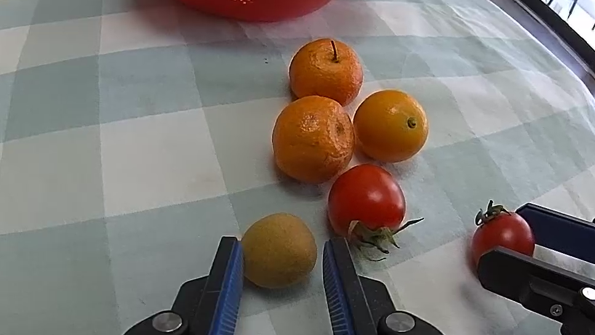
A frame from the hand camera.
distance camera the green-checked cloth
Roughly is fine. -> 6in.
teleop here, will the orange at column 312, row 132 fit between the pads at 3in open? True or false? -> True.
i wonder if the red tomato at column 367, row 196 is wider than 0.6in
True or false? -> True.
